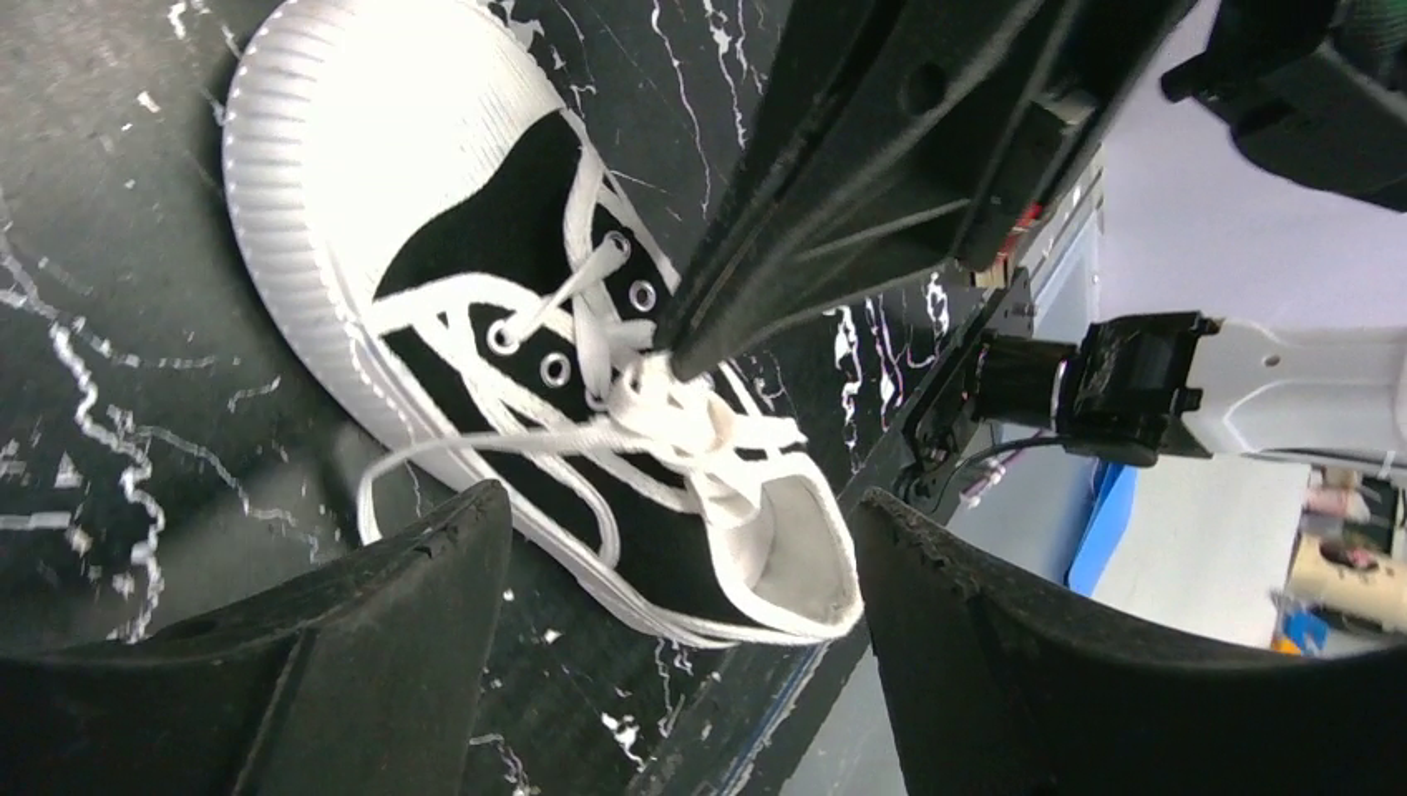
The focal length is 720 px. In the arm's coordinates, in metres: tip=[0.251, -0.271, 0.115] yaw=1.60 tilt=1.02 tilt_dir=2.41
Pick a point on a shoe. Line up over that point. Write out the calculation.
Shoe: pixel (462, 269)
Where the gripper would land: (539, 448)
Error right in the image ≈ -0.009 m
Error up in the image ≈ 0.044 m
Image right, in the arm's axes = (cos(yaw), sin(yaw)) = (cos(1.60), sin(1.60)) = (-0.029, 1.000)
Image up, in the arm's axes = (-sin(yaw), cos(yaw)) = (-1.000, -0.029)
Move = error right × image right + error up × image up = -0.009 × (-0.029, 1.000) + 0.044 × (-1.000, -0.029) = (-0.044, -0.010) m
Target = tip + move = (0.251, -0.271) + (-0.044, -0.010) = (0.207, -0.281) m
Distance to move = √((-0.044)² + (-0.010)²) = 0.045 m
Lined up before the move (within 0.02 m)? 0.045 ≥ 0.02, so no
